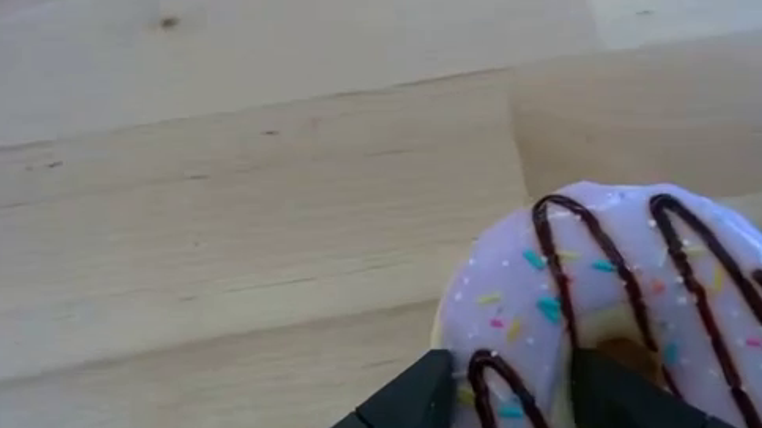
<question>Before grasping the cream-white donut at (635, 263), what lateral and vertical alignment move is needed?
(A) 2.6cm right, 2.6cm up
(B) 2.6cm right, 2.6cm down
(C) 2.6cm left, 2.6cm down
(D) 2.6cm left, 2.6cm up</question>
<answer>(A)</answer>
